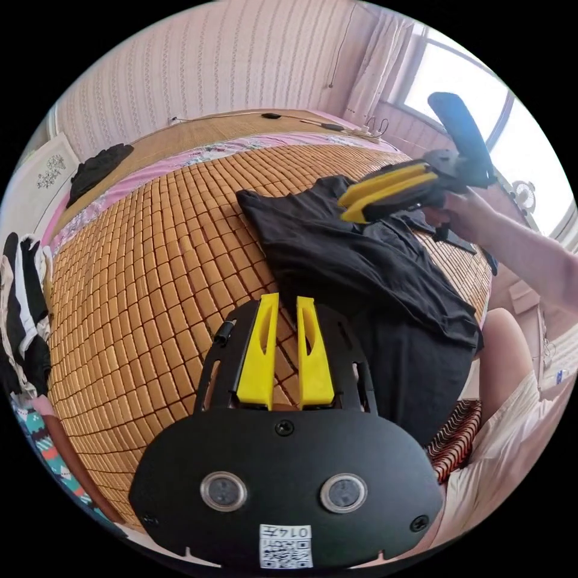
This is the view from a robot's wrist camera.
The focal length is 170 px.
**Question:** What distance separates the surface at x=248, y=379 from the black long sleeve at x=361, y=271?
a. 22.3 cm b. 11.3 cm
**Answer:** a.

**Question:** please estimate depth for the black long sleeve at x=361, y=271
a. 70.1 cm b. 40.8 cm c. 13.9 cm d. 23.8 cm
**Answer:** d.

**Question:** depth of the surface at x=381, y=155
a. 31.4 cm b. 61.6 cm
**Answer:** b.

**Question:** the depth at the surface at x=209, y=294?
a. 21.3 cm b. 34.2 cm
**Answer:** a.

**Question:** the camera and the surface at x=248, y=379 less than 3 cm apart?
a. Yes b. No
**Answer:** b.

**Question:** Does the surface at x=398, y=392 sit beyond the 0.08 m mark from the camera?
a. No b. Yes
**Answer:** b.

